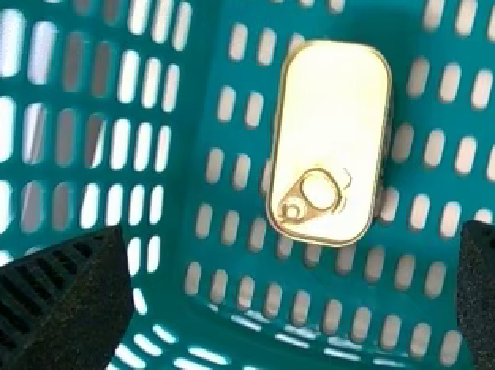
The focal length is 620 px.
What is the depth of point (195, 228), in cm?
39.1
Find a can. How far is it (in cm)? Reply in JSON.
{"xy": [336, 125], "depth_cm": 31.5}
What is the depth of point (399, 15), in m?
0.352
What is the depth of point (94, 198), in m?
0.313
